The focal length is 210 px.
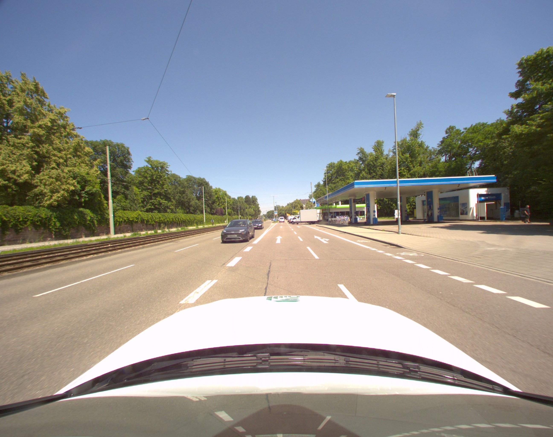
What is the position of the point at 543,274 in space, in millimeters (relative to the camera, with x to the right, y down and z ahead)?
(6547, 1392, 5147)

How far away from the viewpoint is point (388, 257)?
7.76 metres

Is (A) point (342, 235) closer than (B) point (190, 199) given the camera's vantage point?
Yes

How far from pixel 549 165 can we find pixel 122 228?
41.3 meters

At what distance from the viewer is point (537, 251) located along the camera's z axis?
719cm

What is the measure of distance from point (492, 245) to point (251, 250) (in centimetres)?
1044

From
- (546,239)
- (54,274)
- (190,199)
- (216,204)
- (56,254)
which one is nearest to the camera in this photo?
(54,274)

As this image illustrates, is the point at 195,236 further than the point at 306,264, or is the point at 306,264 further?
the point at 195,236

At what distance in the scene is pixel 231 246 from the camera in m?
11.2

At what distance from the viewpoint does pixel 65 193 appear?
1882 cm

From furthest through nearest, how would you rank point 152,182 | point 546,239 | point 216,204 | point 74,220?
point 216,204, point 152,182, point 74,220, point 546,239

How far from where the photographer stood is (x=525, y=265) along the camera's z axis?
19.5ft

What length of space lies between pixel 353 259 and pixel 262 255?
3.47m

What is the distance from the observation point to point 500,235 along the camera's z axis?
1205cm

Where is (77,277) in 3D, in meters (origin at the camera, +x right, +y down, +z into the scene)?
(-5.85, 1.70, 5.99)

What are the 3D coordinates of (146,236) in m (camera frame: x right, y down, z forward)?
(-14.41, 2.05, 22.32)

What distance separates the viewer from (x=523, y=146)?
14.2 meters

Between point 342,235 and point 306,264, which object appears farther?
point 342,235

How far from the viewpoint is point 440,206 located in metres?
28.7

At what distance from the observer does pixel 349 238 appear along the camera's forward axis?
15.0 metres

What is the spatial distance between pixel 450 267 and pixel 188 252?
1024 cm

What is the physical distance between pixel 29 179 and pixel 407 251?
1091 inches

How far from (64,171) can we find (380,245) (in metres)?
28.7
